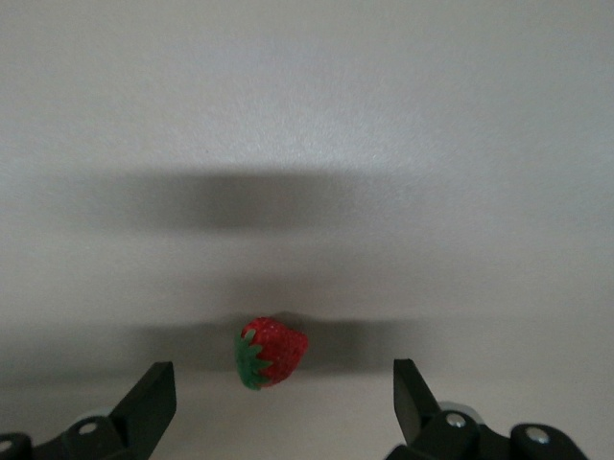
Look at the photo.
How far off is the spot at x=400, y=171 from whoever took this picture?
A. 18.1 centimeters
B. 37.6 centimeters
A. 18.1 centimeters
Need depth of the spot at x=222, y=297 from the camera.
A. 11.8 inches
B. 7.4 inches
B. 7.4 inches
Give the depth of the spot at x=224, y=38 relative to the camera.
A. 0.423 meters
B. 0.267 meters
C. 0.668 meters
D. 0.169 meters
D. 0.169 meters
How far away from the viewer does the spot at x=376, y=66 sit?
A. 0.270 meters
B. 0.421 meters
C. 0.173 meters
C. 0.173 meters
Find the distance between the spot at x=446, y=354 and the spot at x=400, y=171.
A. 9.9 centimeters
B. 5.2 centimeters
A. 9.9 centimeters
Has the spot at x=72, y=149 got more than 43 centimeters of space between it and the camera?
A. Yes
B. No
B. No
